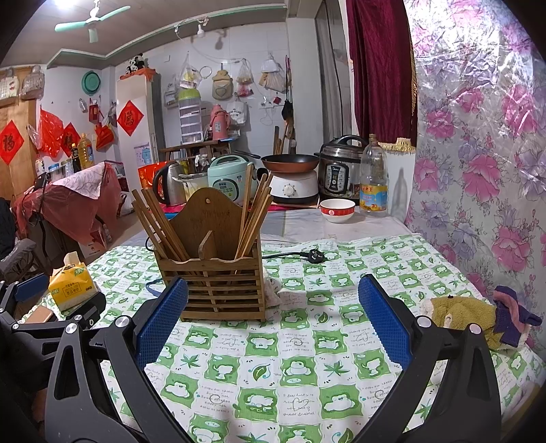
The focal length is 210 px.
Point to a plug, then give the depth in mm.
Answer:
(312, 256), 446 mm

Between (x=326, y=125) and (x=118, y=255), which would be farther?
(x=326, y=125)

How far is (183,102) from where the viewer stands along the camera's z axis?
5.787 ft

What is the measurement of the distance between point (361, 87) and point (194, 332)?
1.131 metres

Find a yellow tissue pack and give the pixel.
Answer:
(70,284)

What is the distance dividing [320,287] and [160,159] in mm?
2458

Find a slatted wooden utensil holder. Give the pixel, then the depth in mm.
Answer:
[218, 282], 271 mm

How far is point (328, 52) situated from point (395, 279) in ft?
7.858

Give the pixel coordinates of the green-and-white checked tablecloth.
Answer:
[307,341]

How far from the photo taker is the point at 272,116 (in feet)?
7.167

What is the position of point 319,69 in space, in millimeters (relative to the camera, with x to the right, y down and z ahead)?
(487, -1573, 1777)

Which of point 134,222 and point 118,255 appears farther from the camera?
point 134,222

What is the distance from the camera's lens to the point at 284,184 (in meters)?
0.838

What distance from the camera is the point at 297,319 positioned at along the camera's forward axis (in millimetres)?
288

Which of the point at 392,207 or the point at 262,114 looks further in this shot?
the point at 262,114

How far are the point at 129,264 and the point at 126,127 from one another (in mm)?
2310

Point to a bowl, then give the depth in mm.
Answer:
(337, 210), 641 mm

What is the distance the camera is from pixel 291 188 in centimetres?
83.1

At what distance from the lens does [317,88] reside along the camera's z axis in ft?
6.149

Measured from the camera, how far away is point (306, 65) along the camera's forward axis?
1763 mm

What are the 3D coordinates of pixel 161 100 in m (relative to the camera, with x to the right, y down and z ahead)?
(-1.393, -1.466, 2.043)

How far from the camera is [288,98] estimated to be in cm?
205.9
